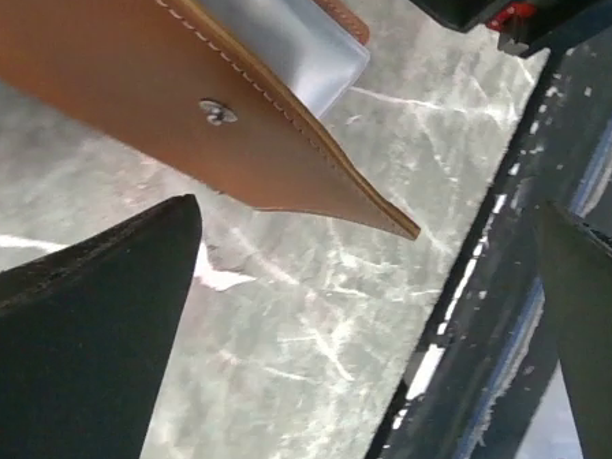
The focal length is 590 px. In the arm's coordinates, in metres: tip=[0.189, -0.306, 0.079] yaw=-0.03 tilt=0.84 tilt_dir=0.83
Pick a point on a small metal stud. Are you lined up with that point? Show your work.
Small metal stud: pixel (220, 116)
Where the gripper would land, going straight down: (307, 178)
Error right in the image ≈ -0.026 m
Error up in the image ≈ 0.023 m
Image right, in the arm's axes = (cos(yaw), sin(yaw)) = (cos(-0.03), sin(-0.03)) = (1.000, -0.030)
Image up, in the arm's axes = (-sin(yaw), cos(yaw)) = (0.030, 1.000)
Move = error right × image right + error up × image up = -0.026 × (1.000, -0.030) + 0.023 × (0.030, 1.000) = (-0.025, 0.024) m
New position = tip + move = (0.189, -0.306) + (-0.025, 0.024) = (0.164, -0.282) m
Length of the move = √((-0.025)² + 0.024²) = 0.035 m
Lined up (within 0.02 m)? 0.035 ≥ 0.02, so no
